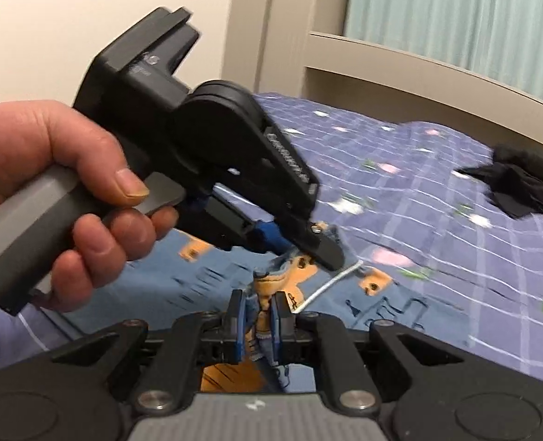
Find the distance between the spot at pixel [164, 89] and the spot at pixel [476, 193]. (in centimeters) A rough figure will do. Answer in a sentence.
The spot at pixel [164, 89] and the spot at pixel [476, 193] are 67 cm apart.
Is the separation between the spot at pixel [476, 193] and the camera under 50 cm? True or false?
false
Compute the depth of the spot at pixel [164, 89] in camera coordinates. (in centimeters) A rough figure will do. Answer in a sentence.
From where the picture was taken, the spot at pixel [164, 89] is about 15 cm away.
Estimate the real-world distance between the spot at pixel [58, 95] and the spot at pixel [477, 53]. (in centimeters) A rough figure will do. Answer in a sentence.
The spot at pixel [58, 95] and the spot at pixel [477, 53] are 219 cm apart.
